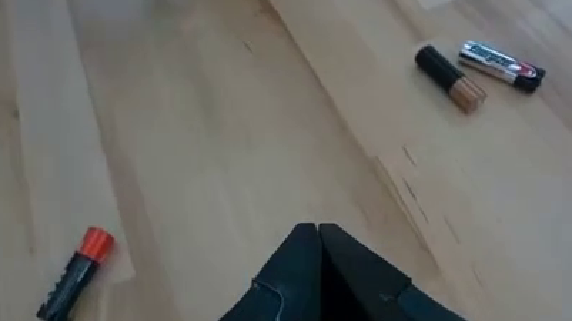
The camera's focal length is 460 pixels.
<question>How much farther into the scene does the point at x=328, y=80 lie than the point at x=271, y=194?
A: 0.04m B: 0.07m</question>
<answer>A: 0.04m</answer>
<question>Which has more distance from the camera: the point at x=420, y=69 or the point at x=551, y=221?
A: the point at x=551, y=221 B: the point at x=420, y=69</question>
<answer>B: the point at x=420, y=69</answer>
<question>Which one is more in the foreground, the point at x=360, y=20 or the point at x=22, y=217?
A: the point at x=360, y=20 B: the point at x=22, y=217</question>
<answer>B: the point at x=22, y=217</answer>
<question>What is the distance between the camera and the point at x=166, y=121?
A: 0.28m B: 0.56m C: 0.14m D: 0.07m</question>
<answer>A: 0.28m</answer>
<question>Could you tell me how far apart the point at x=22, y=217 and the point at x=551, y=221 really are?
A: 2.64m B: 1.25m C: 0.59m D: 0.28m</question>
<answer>D: 0.28m</answer>
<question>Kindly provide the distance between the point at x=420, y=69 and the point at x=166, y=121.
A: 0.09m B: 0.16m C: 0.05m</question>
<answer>B: 0.16m</answer>
